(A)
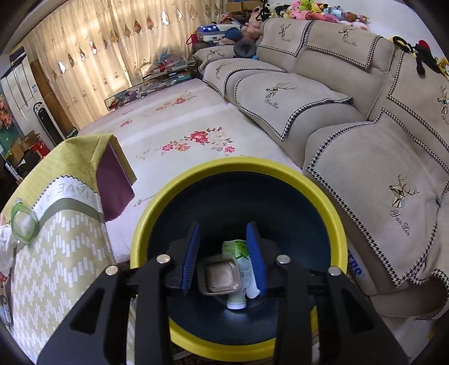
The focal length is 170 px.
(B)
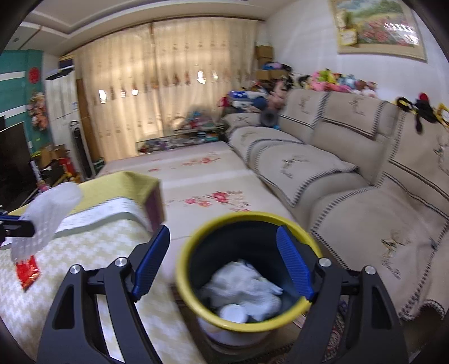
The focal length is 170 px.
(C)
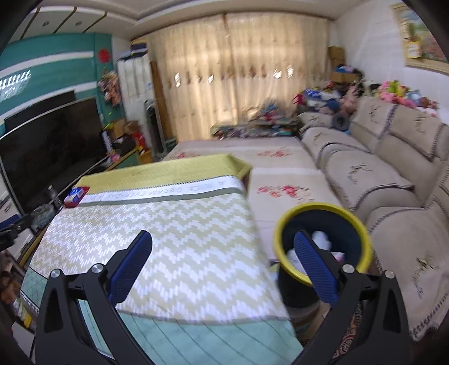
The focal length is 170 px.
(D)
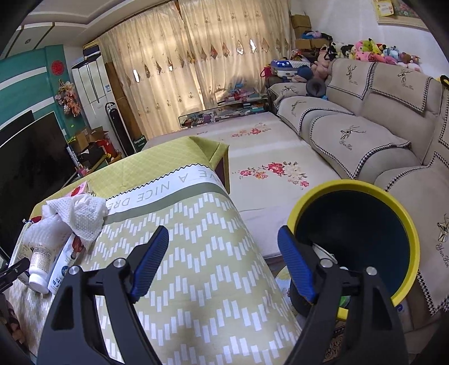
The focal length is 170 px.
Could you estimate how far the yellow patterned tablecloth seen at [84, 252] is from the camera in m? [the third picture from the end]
0.199 m

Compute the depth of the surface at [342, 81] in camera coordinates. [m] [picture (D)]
1.185 m

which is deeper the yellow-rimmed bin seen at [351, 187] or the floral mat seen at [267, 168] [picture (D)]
the floral mat

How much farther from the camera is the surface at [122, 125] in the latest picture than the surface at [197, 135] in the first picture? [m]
0.919 m

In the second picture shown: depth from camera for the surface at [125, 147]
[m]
2.470 m

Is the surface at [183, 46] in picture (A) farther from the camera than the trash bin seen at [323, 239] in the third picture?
yes

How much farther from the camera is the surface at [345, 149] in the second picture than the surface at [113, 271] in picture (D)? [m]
0.965 m

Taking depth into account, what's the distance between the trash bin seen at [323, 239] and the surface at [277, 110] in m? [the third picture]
2.610 m

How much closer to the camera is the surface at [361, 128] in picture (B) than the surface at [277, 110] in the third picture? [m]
1.644 m

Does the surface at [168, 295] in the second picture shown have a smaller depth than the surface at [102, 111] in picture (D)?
yes

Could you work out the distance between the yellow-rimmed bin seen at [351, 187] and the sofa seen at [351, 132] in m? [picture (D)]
0.786 m

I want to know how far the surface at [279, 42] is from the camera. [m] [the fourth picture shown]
1.835 m

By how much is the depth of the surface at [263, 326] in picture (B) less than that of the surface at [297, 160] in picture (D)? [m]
1.002 m

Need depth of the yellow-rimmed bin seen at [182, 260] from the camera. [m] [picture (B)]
0.251 m

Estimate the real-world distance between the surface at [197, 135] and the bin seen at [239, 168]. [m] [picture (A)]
0.925 m

